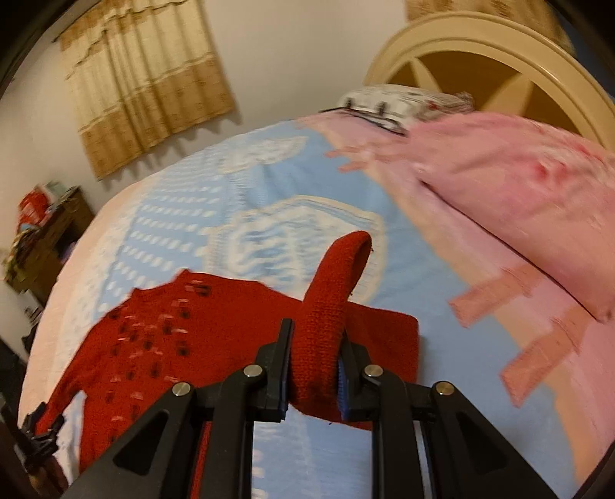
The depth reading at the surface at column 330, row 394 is 7.8cm.
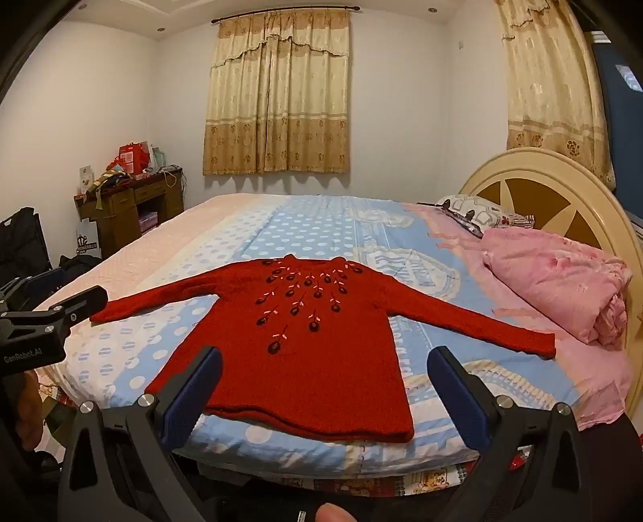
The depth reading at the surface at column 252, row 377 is 31.3cm.
